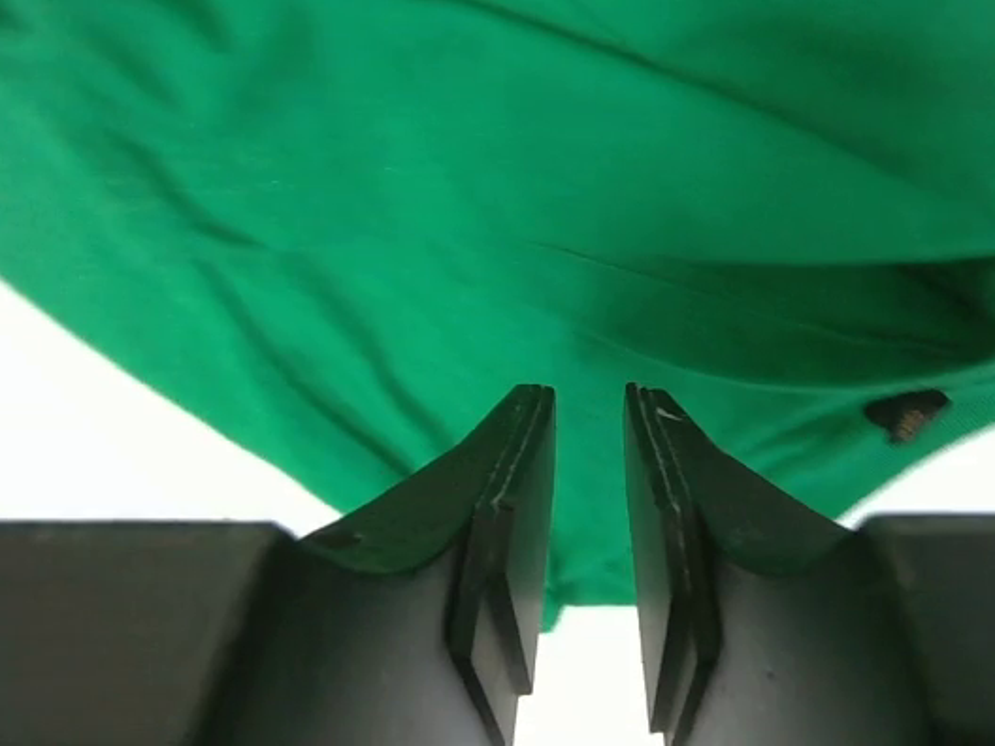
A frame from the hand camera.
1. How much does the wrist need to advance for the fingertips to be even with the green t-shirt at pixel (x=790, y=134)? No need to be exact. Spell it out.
twenty-five millimetres
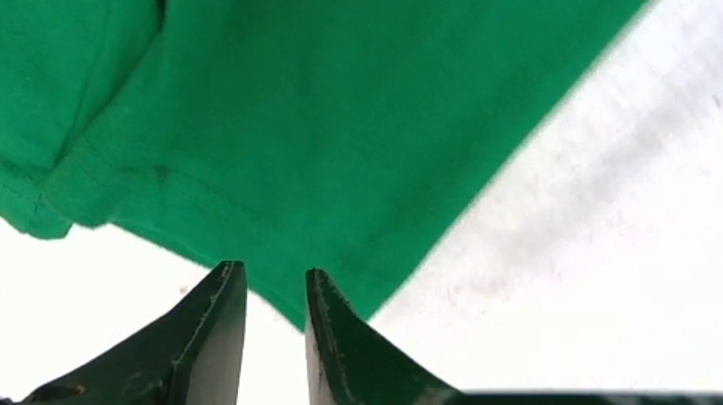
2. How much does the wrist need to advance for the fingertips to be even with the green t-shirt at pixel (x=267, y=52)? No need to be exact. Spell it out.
fifty-two millimetres
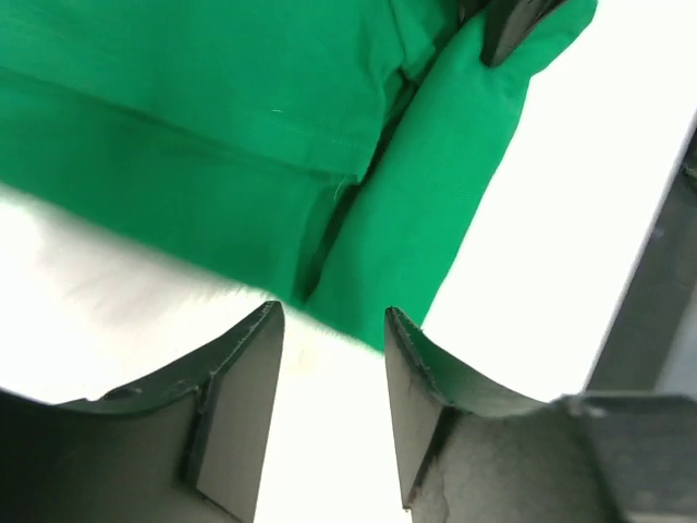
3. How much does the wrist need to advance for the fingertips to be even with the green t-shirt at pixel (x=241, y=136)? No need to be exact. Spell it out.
seventy-five millimetres
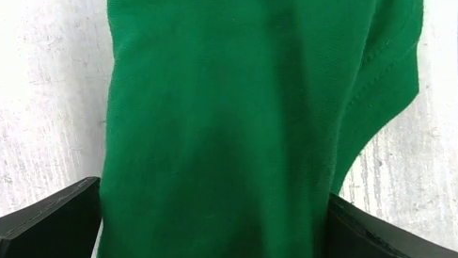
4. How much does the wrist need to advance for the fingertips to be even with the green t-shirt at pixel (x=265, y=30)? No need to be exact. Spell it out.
twelve millimetres
